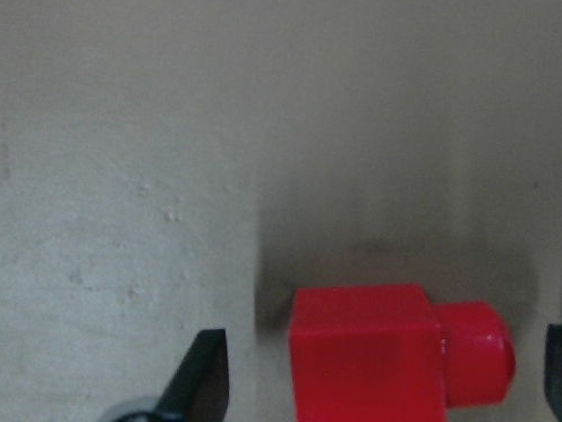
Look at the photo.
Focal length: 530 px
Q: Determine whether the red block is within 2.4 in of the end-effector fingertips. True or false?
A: true
